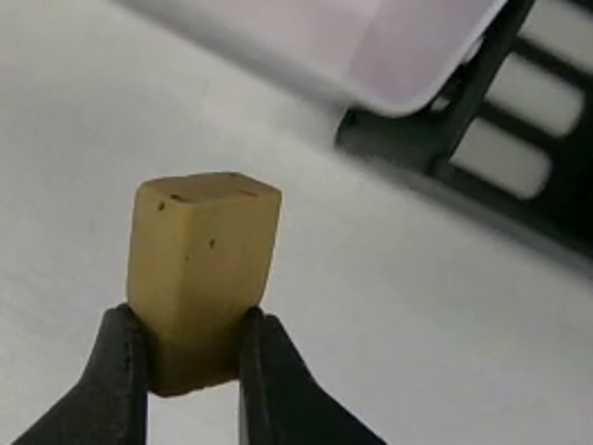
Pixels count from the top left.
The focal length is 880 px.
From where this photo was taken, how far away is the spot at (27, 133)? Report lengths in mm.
approximately 272 mm
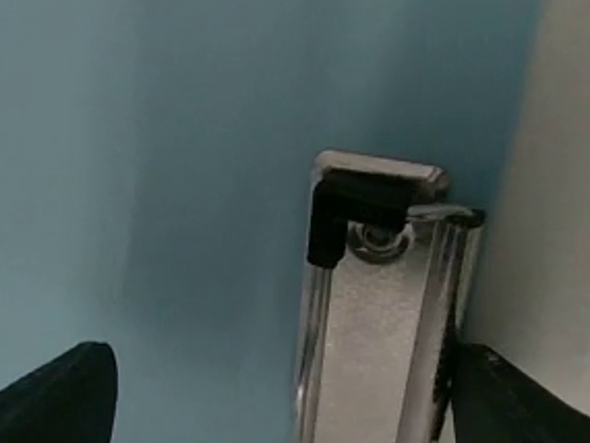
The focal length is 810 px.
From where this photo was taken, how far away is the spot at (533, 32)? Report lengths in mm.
approximately 123 mm
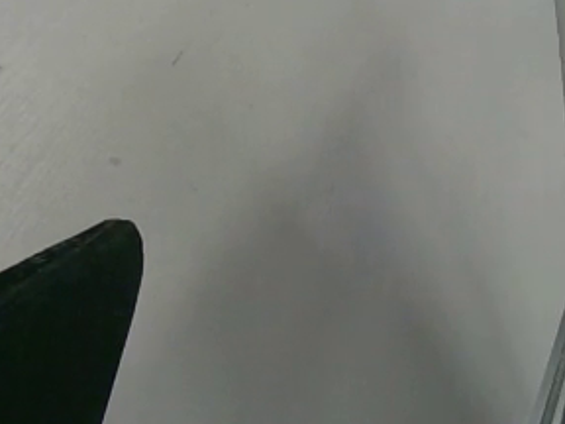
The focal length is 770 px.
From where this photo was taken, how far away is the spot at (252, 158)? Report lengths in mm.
approximately 393 mm
